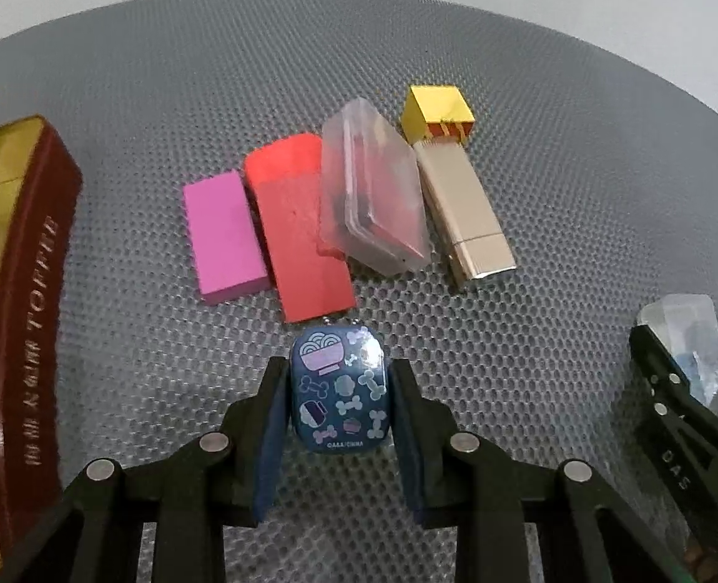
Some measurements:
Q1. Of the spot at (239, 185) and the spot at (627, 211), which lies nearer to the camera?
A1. It's the spot at (239, 185).

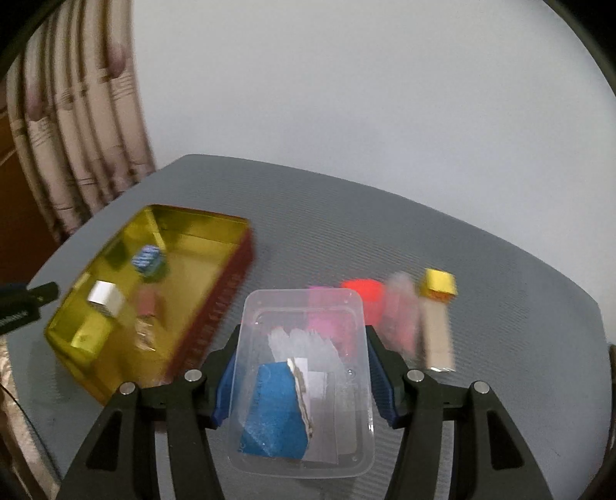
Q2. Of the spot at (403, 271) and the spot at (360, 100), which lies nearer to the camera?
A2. It's the spot at (403, 271).

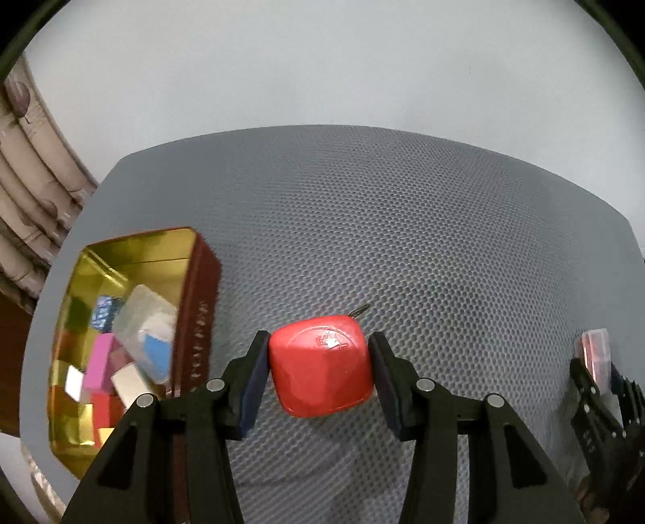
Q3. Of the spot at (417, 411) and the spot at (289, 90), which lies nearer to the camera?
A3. It's the spot at (417, 411).

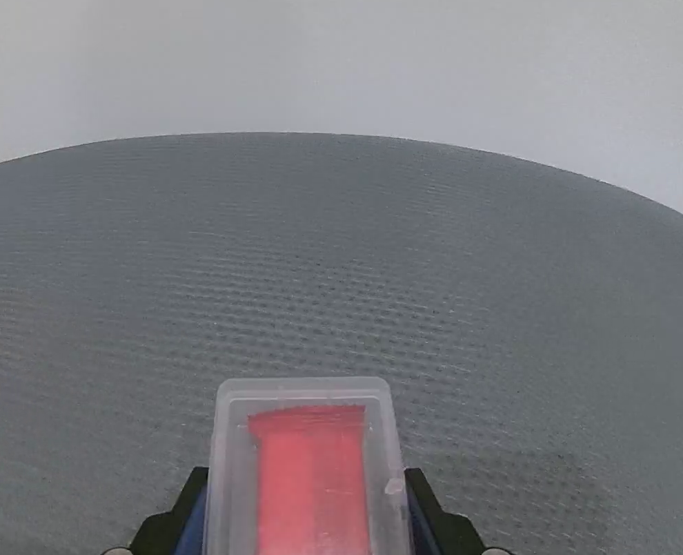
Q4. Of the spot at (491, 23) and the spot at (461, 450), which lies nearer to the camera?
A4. It's the spot at (461, 450).

